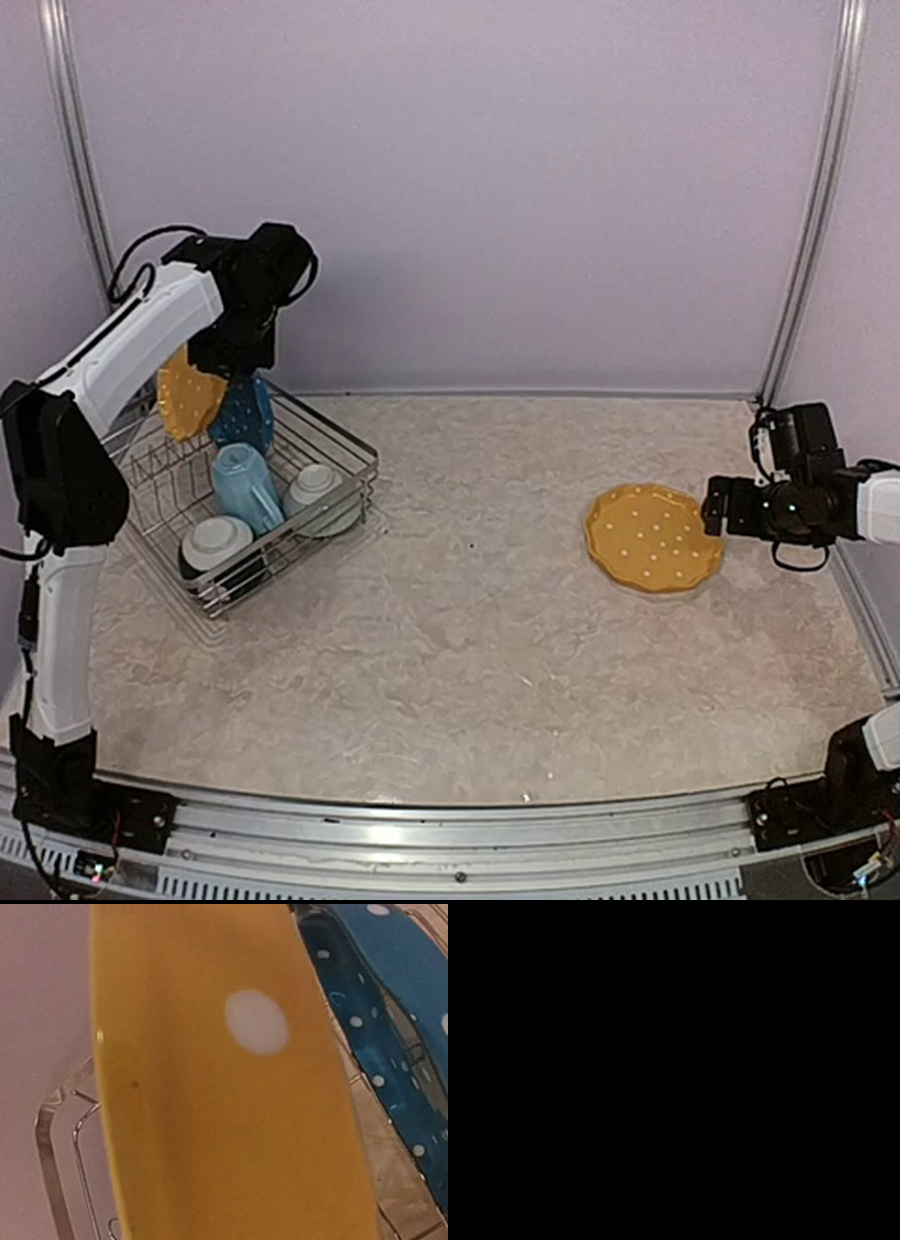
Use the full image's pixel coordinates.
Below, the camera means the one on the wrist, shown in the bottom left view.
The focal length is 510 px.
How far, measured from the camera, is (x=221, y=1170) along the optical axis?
63 mm

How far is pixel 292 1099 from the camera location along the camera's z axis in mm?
69

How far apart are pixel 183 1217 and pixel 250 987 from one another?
0.110 ft

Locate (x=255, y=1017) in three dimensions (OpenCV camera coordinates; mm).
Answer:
(4, -8, 72)

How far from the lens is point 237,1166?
0.064 metres

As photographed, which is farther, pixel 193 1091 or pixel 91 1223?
pixel 91 1223

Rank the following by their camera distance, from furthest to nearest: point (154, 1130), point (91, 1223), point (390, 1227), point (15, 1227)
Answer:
point (91, 1223), point (15, 1227), point (390, 1227), point (154, 1130)

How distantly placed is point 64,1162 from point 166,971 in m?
0.378

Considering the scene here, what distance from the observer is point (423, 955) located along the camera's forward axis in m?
0.139

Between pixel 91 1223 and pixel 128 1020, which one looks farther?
pixel 91 1223

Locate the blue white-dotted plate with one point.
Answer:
(434, 1095)

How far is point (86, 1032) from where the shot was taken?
41.5cm

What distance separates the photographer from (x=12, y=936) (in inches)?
13.45

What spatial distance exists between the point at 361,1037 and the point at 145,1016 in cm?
25.3

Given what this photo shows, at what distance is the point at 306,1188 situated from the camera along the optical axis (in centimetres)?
6.6

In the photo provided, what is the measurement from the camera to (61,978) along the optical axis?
1.263 ft

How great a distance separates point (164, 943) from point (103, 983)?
0.43 inches

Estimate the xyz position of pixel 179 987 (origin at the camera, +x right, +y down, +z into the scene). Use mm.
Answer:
(-6, -11, 69)
